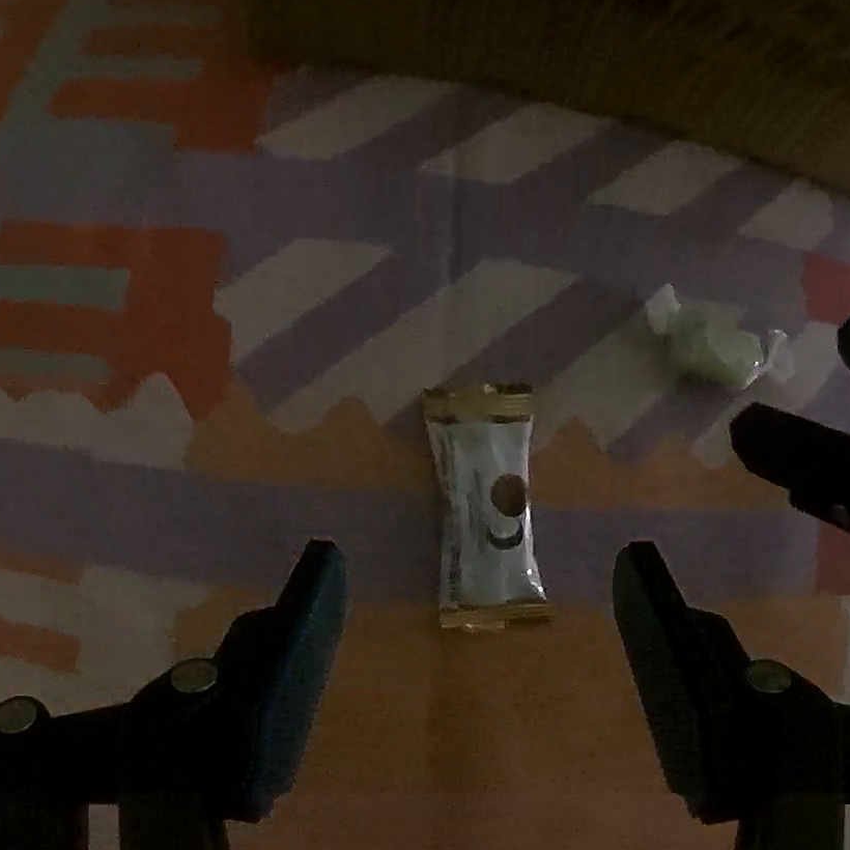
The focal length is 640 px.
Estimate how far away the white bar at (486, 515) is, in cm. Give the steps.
Physical size ~ 5.8 cm
Edges: (476, 388), (495, 629)
Size in the image = sqrt((495 - 476)**2 + (629 - 388)**2) = 242 px
Distance from the camera = focal length * physical size / size in the image = 640 * 5.8 / 242 = 15.3 cm
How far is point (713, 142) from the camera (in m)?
0.189
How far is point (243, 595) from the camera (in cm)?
13.5
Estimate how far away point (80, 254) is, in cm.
14.4
